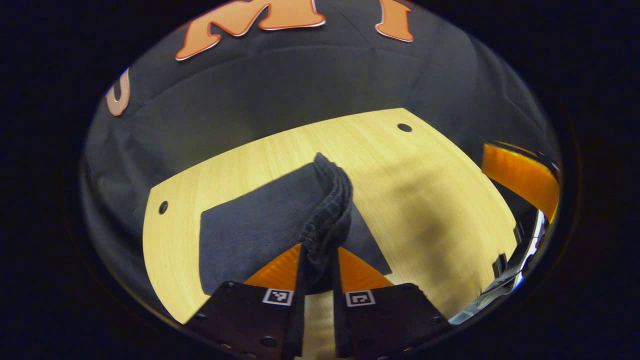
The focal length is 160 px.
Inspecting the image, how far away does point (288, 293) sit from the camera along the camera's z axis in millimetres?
71

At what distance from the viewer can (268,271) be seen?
9.9 centimetres

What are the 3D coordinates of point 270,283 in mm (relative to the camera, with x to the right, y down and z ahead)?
(-32, 75, 82)

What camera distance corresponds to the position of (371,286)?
0.262 ft

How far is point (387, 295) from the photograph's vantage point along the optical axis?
63 mm

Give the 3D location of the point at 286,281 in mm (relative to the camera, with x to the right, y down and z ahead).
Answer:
(-22, 75, 86)

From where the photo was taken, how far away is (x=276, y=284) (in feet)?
0.269

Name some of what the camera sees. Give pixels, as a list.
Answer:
- light wooden table (430,200)

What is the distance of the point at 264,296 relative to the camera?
64 mm

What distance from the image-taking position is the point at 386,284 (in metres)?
0.079

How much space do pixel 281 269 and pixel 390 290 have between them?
79 mm

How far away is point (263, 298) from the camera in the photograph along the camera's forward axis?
0.062 m
